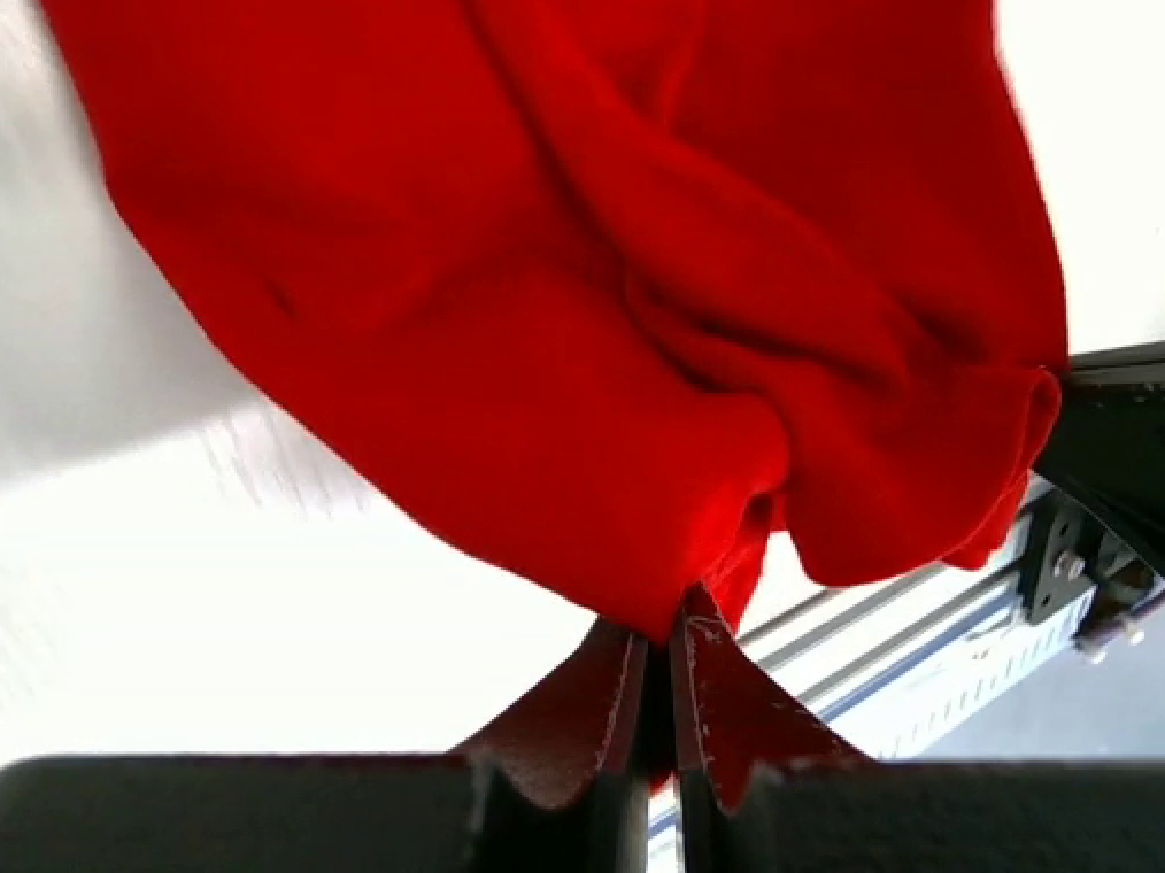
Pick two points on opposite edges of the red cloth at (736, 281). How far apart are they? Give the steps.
True size: about 16.4 cm
Opposite edges: (171, 281), (1058, 281)
Apparent size = 1058 - 171 = 887 px
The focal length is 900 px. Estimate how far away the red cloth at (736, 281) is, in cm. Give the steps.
Distance from the camera = focal length * true size / apparent size = 900 * 16.4 / 887 = 16.6 cm
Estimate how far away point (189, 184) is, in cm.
14.1
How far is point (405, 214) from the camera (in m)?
0.151
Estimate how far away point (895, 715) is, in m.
0.384
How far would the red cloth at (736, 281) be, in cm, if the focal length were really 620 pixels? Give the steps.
Distance from the camera = focal length * true size / apparent size = 620 * 16.4 / 887 = 11.5 cm
